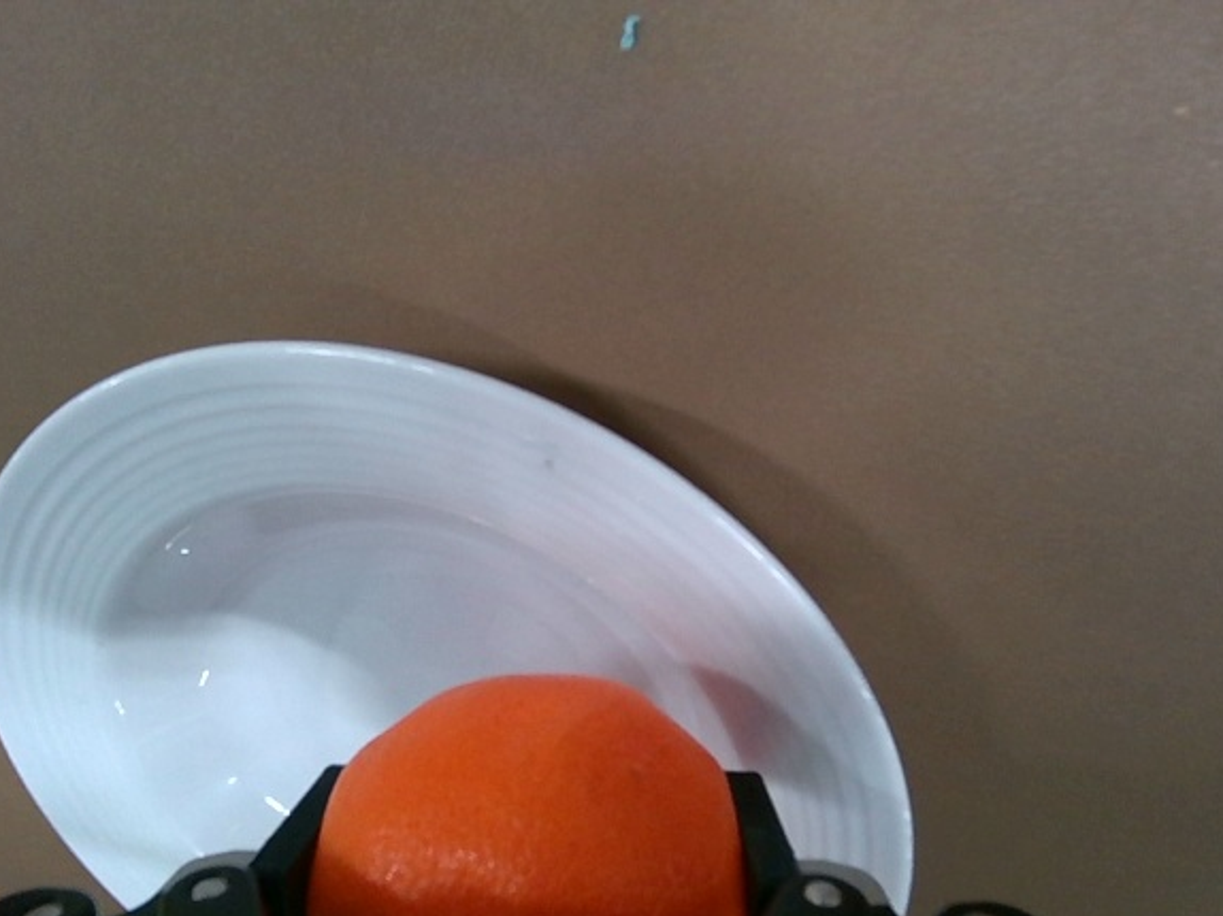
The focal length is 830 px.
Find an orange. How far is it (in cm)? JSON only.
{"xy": [529, 857], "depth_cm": 11.1}
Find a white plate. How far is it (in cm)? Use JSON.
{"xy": [258, 544], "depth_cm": 17.8}
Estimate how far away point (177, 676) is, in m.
0.202
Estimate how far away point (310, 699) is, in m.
0.208
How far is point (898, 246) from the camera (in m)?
0.136
